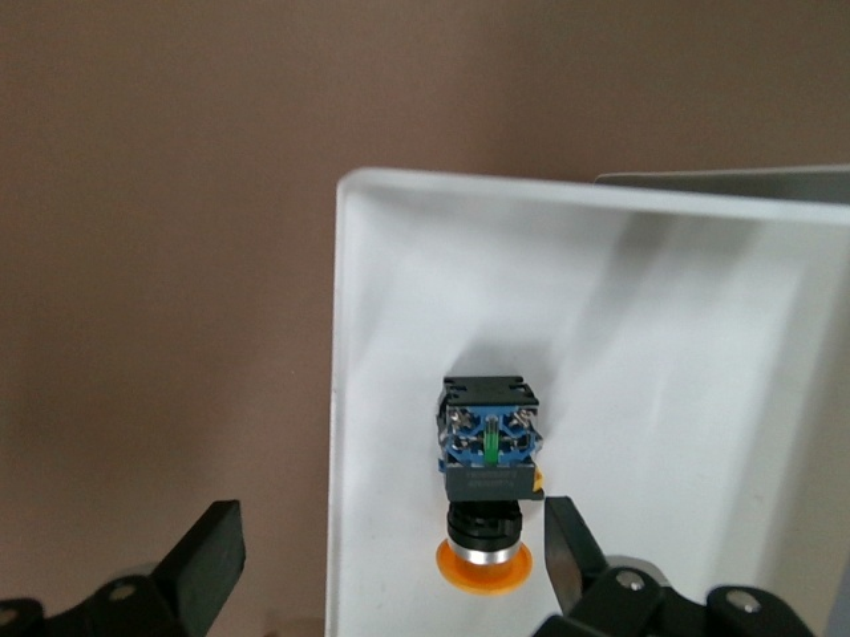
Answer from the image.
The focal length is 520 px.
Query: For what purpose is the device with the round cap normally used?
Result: It is normally pressed by hand to switch an electrical circuit on or off, often on a control panel.
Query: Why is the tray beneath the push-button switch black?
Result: The tray is white, not black.
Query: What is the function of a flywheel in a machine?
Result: A flywheel stores rotational energy and helps to keep the machine's speed steady.
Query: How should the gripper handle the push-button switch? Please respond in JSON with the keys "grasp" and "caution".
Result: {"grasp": "Close the jaws gently on opposite sides of the rectangular contact block.", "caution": "Avoid pressing the cap or bending the exposed terminals."}
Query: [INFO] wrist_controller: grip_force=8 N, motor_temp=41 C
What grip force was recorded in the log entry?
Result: 8 N
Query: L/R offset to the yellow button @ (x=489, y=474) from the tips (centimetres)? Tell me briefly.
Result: About 3.4 cm to the right.
